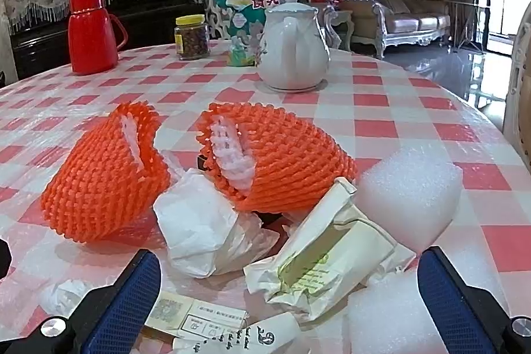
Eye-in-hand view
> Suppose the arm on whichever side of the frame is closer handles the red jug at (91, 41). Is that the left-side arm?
Yes
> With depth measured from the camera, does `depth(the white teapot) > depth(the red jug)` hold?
No
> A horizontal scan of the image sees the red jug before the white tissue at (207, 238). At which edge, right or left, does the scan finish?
Right
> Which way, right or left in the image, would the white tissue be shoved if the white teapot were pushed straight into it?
Left
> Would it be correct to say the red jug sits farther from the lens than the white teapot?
Yes
